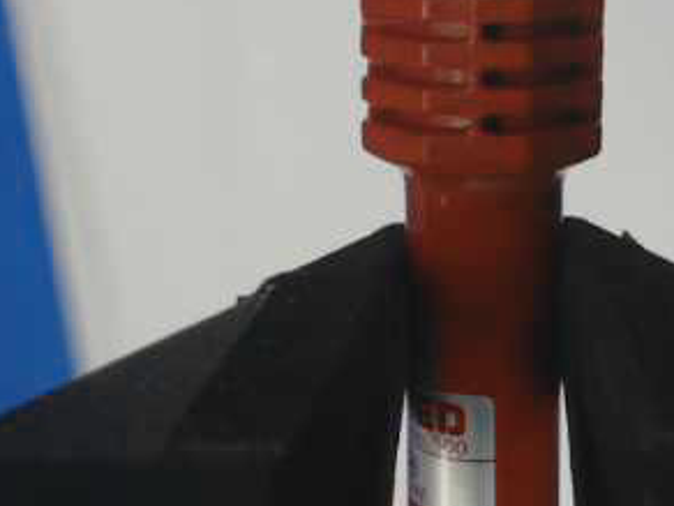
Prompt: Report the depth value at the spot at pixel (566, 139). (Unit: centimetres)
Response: Close to 14.6 centimetres.

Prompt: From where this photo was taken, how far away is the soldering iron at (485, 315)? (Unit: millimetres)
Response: About 152 millimetres.

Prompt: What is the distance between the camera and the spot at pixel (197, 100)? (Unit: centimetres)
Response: The depth is 32.1 centimetres.

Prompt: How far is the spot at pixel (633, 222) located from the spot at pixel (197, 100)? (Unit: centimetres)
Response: That's roughly 10.1 centimetres.

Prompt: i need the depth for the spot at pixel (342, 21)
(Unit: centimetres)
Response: Roughly 31.5 centimetres.

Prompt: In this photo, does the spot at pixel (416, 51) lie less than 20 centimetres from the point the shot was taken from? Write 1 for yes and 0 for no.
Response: 1

